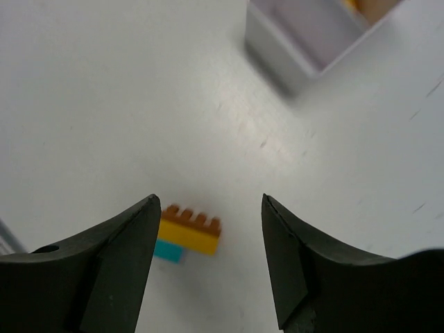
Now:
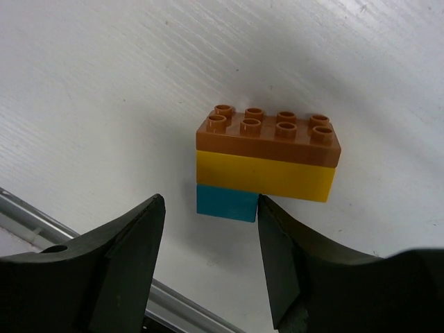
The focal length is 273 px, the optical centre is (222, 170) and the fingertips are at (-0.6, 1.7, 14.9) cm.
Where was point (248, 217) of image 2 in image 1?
[177, 260]
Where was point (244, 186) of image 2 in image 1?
[178, 242]
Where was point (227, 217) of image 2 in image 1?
[165, 259]
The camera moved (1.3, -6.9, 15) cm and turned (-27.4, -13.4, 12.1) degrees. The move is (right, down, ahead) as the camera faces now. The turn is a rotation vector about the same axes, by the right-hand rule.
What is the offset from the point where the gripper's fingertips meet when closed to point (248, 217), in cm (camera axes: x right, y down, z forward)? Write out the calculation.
Same point in image 1: (177, 260)
Lens distortion: small
With the camera's turn undone = (177, 260) rotated by (27.4, 13.4, -12.1) degrees = (248, 127)
Disparity in y = 127 - 217 = -90 px
Pixels from centre = 127 - 170 = -43 px
Depth = (focal length * move down - pixels from centre * move ahead) / disparity = (273 * (-6.9) - (-43) * 15) / (-90) = (-1883.7 - (-645)) / (-90) = -1238.7 / (-90) = 13.8 cm
Right of the camera = (x - centre x) * depth / focal length = (248 - 222) * 13.8 / 273 = 1.3 cm
Down from the camera = (y - centre y) * depth / focal length = (217 - 170) * 13.8 / 273 = 2.4 cm
Offset = (right, down, depth) - fingertips = (1.3, 2.4, 13.8) - (-0.6, 1.7, 14.9) = (1.9, 0.7, -1.1) cm
Between the fingers? yes
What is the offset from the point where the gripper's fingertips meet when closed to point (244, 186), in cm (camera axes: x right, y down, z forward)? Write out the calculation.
Same point in image 1: (178, 242)
Lens distortion: small
With the camera's turn undone = (178, 242) rotated by (27.4, 13.4, -12.1) degrees = (245, 110)
Disparity in y = 110 - 186 = -76 px
Pixels from centre = 110 - 170 = -60 px
Depth = (focal length * move down - pixels from centre * move ahead) / disparity = (273 * (-6.9) - (-60) * 15) / (-76) = (-1883.7 - (-900)) / (-76) = -983.7 / (-76) = 12.9 cm
Right of the camera = (x - centre x) * depth / focal length = (244 - 222) * 12.9 / 273 = 1.0 cm
Down from the camera = (y - centre y) * depth / focal length = (186 - 170) * 12.9 / 273 = 0.8 cm
Offset = (right, down, depth) - fingertips = (1.0, 0.8, 12.9) - (-0.6, 1.7, 14.9) = (1.6, -0.9, -2.0) cm
Between the fingers? no
